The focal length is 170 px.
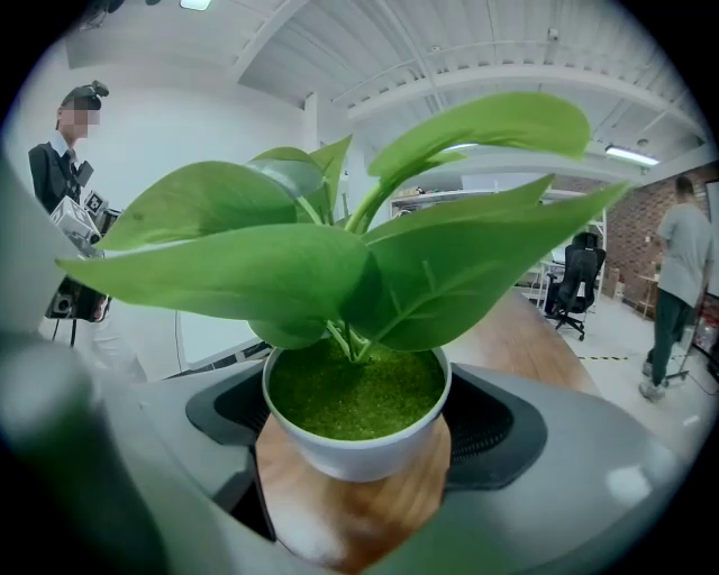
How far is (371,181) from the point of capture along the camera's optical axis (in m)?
2.460

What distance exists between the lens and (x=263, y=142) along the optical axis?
1.243m

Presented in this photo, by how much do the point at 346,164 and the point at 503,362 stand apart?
94.94 inches

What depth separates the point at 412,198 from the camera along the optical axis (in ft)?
9.404

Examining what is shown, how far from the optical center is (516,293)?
64.1 cm

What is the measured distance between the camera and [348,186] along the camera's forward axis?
200.7 cm

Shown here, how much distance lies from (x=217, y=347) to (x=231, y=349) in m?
0.034

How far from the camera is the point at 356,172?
2.110 metres

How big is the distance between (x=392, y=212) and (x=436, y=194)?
36.36 inches

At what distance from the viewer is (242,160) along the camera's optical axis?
1.135 metres

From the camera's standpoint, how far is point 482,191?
226.0cm

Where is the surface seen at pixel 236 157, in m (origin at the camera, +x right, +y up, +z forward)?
(-1.054, 1.097, 1.090)

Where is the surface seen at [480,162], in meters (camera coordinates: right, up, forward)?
(2.336, 2.315, 2.412)

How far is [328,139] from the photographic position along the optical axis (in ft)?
5.373

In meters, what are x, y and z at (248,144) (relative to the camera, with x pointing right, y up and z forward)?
(-1.000, 1.283, 1.141)
